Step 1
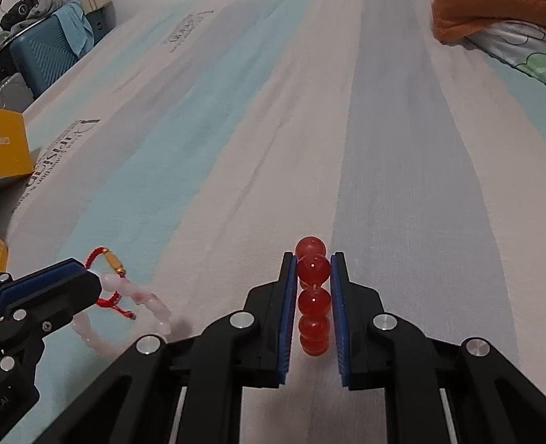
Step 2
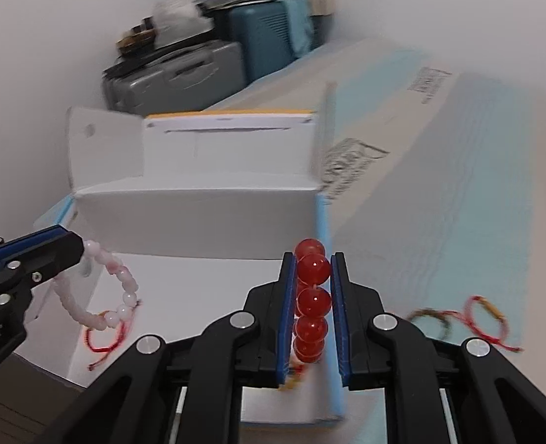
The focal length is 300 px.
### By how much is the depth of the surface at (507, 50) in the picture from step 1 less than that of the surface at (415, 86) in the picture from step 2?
38.9 cm

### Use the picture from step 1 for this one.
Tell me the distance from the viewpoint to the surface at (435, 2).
46.5 cm

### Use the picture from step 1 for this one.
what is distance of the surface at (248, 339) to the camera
8.0 cm

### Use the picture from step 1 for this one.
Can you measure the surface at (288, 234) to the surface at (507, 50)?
61.6 cm

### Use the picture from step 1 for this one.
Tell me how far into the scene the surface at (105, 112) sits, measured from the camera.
52.8 cm

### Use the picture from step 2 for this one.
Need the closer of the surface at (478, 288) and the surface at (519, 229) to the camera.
the surface at (478, 288)

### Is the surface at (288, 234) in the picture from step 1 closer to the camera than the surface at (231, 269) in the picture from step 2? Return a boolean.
true

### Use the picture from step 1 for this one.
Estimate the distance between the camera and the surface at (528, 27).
34.2 cm

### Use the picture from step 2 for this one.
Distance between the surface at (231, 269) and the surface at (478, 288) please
33.2 cm

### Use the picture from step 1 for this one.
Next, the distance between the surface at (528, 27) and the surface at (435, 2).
22.0 cm

